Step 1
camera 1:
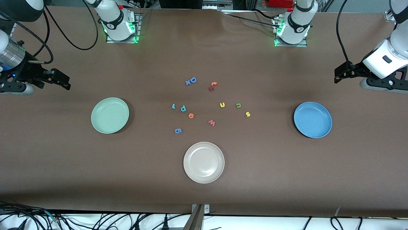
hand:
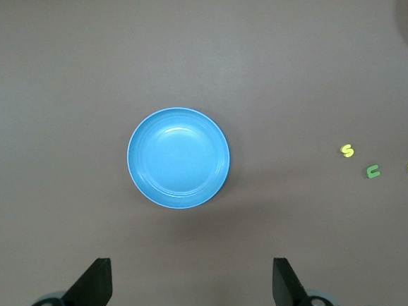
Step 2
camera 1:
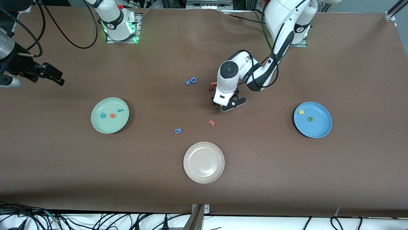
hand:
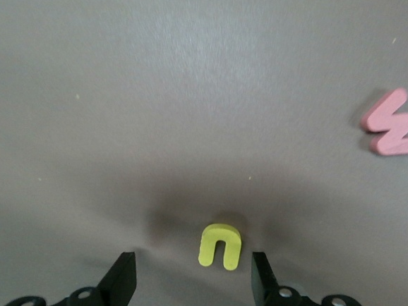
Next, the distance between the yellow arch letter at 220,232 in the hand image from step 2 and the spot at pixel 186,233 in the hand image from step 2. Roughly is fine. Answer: That's roughly 2 cm.
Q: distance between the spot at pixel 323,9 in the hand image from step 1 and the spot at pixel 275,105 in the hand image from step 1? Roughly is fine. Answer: That's roughly 19 cm.
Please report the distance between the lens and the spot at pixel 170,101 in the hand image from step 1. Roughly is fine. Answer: About 54 cm from the camera.
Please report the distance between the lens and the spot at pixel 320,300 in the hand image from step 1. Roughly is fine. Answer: It's 10 cm away.
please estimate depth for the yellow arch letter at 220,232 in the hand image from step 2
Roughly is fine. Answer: Approximately 15 cm.
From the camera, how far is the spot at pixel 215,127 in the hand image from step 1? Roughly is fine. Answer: I'd say 52 cm.
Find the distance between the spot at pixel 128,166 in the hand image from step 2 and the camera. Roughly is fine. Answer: Close to 16 cm.
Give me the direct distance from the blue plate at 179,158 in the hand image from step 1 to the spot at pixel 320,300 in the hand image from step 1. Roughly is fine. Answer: Approximately 46 cm.
